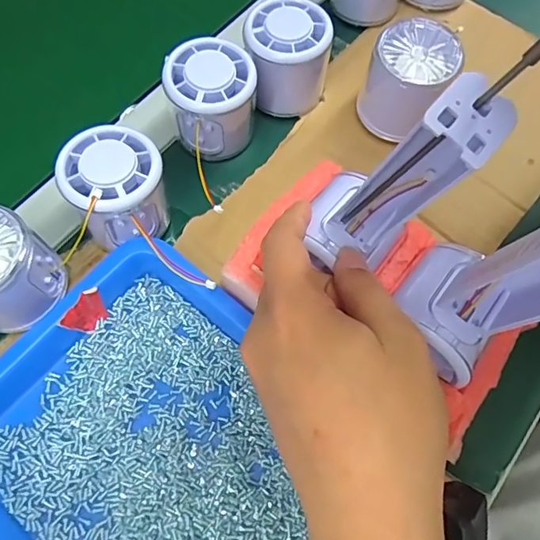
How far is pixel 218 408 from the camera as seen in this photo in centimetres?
28.0

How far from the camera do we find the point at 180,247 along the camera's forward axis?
1.051 ft

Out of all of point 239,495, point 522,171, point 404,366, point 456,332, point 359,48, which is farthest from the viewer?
point 359,48

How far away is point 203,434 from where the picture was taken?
275 mm

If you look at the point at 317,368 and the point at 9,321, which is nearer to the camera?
the point at 317,368

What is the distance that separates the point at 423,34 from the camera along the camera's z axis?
311mm

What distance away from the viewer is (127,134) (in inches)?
11.17

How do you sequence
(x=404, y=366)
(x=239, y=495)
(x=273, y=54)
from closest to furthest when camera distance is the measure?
(x=404, y=366), (x=239, y=495), (x=273, y=54)

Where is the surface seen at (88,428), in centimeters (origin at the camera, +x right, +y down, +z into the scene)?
(-10.0, 8.8, 27.1)

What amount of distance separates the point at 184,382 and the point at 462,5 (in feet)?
1.166

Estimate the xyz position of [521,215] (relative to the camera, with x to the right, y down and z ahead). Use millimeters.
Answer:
(170, -37, 333)

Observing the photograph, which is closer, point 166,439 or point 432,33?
point 166,439

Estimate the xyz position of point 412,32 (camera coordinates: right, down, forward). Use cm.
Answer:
(9.0, -15.0, 31.1)

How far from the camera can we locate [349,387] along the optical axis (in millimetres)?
174

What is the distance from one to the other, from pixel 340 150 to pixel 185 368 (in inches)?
7.21

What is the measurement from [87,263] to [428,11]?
0.325 metres

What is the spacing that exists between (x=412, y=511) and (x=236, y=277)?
14.3 centimetres

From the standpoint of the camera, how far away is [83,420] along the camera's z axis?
10.75 inches

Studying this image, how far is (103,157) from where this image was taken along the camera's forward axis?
0.272m

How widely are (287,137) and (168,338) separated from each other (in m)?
0.164

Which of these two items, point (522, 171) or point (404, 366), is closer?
point (404, 366)

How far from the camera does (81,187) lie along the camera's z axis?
0.275m

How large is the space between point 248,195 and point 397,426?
0.660 feet
